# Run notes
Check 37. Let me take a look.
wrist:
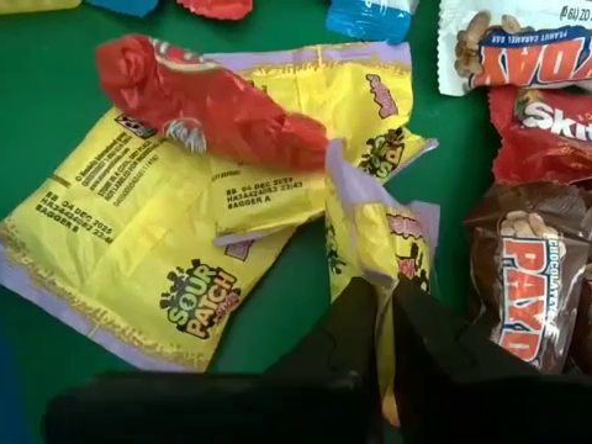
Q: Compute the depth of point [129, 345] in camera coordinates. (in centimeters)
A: Its depth is about 12.3 cm.
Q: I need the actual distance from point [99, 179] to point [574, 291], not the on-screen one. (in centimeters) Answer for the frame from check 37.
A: approx 15.3 cm
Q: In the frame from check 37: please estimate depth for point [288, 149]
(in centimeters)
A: Roughly 11.9 cm from the viewpoint.
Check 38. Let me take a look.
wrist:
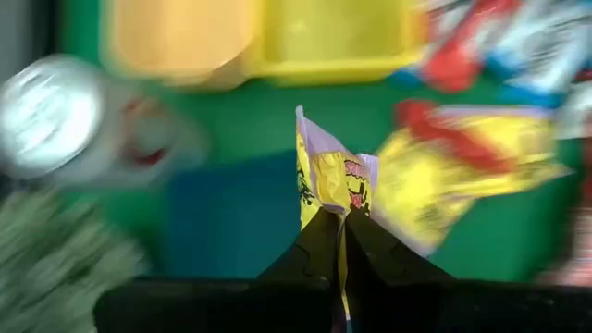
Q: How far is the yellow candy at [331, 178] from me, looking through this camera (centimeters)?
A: About 10.3 cm from the camera.
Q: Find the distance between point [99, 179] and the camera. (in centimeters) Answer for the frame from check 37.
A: Estimated at 13.2 cm.
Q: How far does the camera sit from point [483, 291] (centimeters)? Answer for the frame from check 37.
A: Looks like 12.1 cm.
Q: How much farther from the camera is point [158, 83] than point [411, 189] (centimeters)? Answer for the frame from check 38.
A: 4.5 cm, approximately.
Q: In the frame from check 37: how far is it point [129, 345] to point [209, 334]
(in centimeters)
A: Somewhere around 2.3 cm.
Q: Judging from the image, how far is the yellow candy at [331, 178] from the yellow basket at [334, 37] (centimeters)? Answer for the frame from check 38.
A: 19.3 cm or so.
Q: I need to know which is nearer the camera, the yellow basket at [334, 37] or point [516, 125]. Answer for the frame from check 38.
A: Should be point [516, 125].
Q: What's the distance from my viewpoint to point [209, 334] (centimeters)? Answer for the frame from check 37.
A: It's 12.4 cm away.
